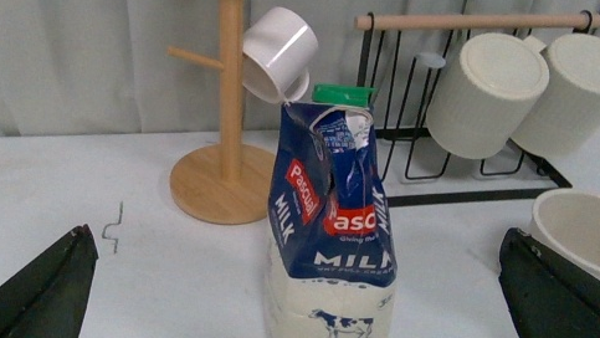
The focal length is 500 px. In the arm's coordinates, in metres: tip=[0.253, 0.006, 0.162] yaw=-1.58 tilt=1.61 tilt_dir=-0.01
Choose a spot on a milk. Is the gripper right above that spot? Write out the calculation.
Milk: pixel (332, 286)
Where the gripper would land: below the picture
Error right in the picture ≈ 0.046 m
Error up in the picture ≈ 0.126 m
Picture right, in the arm's axes = (cos(yaw), sin(yaw)) = (cos(-1.58), sin(-1.58)) = (-0.009, -1.000)
Picture up, in the arm's axes = (-sin(yaw), cos(yaw)) = (1.000, -0.009)
Move = error right × picture right + error up × picture up = 0.046 × (-0.009, -1.000) + 0.126 × (1.000, -0.009) = (0.126, -0.047) m
Goal = tip + move = (0.253, 0.006) + (0.126, -0.047) = (0.379, -0.041) m
Distance to move = √(0.126² + (-0.047)²) = 0.134 m
Lined up (within 0.02 m)? 0.134 ≥ 0.02, so no
